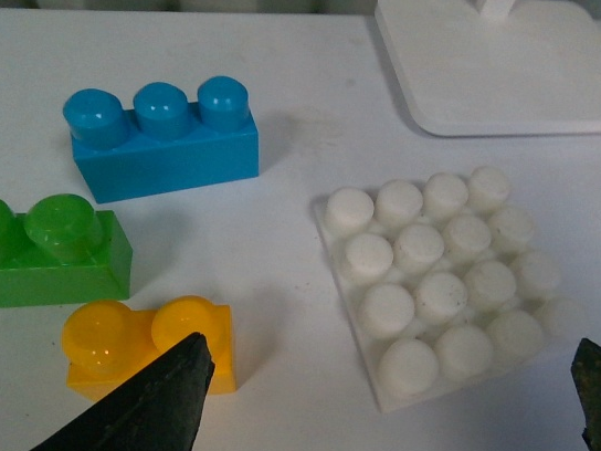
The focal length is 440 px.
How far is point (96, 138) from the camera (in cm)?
22.0
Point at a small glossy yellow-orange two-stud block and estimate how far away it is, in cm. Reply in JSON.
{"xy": [149, 347], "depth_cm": 17.8}
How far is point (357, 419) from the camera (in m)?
0.22
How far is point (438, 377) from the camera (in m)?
0.23
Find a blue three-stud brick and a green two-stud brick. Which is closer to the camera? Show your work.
Blue three-stud brick: pixel (160, 136), depth ≈ 23.3 cm
Green two-stud brick: pixel (61, 251), depth ≈ 18.5 cm
Depths: 18.5 < 23.3
Closer: green two-stud brick
